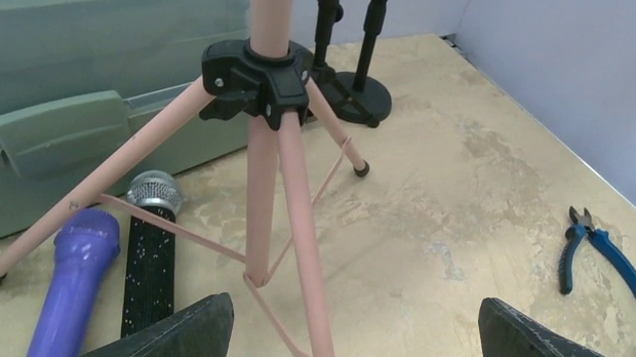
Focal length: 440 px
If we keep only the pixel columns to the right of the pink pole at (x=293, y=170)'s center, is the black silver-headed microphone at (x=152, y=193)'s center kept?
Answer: No
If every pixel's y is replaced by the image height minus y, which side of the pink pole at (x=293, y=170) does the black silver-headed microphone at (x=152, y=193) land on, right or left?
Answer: Left
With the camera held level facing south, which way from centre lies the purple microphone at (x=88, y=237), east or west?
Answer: East
